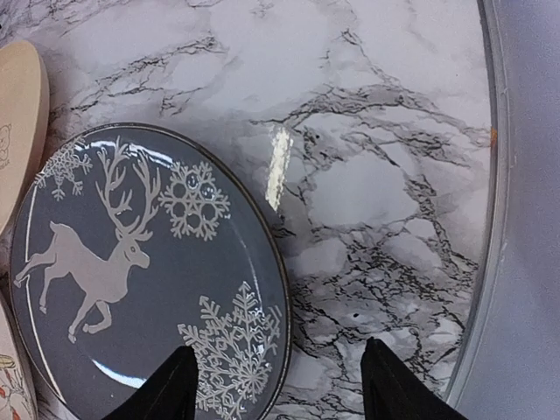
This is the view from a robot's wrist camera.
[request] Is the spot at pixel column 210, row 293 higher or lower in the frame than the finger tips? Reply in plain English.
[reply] The spot at pixel column 210, row 293 is higher in the frame.
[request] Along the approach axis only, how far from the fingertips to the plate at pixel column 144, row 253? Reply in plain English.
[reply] Along the tool axis, the plate at pixel column 144, row 253 sits beyond the tool tip by 7.4 centimetres.
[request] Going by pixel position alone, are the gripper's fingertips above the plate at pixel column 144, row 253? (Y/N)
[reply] N.
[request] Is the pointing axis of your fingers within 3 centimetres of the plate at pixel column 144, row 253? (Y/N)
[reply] N
